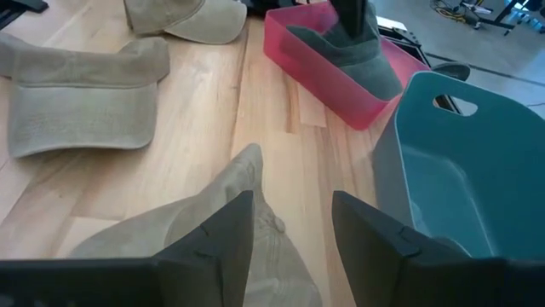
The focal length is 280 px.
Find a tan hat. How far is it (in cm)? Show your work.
Pixel: (205, 21)
Endpoints: (128, 22), (243, 22)
Size in the image = 243 - 128 = 115 px
Actual size: about 18.7 cm
Depth = focal length * actual size / size in the image = 280 * 18.7 / 115 = 45.5 cm
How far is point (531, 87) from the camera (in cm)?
296.4
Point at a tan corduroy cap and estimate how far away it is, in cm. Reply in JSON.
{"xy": [281, 286], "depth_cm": 25.6}
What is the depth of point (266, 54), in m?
0.494
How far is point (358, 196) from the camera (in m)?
0.346
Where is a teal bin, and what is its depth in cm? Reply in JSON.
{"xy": [458, 163], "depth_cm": 41.9}
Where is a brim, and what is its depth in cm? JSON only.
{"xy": [63, 118], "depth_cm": 26.3}
